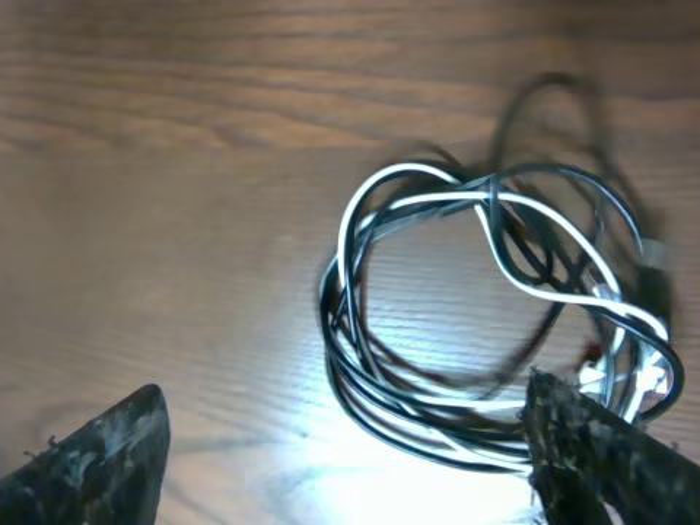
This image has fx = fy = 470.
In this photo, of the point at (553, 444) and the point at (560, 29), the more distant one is the point at (560, 29).
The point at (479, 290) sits 25.0 centimeters from the camera.
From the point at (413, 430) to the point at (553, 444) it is 19.4 centimeters.
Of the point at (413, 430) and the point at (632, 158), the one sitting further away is the point at (413, 430).
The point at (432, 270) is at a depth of 25.6 centimeters.
